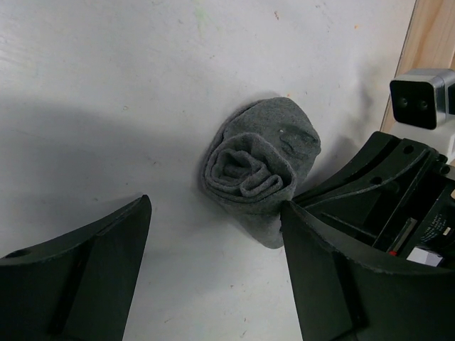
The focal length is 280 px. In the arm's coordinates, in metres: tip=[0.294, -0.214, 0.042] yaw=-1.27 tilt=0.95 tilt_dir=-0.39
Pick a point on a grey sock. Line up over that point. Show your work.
Grey sock: pixel (264, 149)
Where the gripper would land: (184, 193)
Error right in the picture ≈ 0.034 m
Error up in the picture ≈ 0.028 m
Picture right, in the arm's axes = (cos(yaw), sin(yaw)) = (cos(-1.27), sin(-1.27)) = (0.296, -0.955)
Picture up, in the arm's axes = (-sin(yaw), cos(yaw)) = (0.955, 0.296)
Move = error right * picture right + error up * picture up = 0.034 * (0.296, -0.955) + 0.028 * (0.955, 0.296) = (0.037, -0.024) m
Target = tip + move = (0.294, -0.214) + (0.037, -0.024) = (0.331, -0.238) m
Distance to move = sqrt(0.037^2 + (-0.024)^2) = 0.044 m
Already lined up (within 0.02 m)? 0.044 >= 0.02, so no
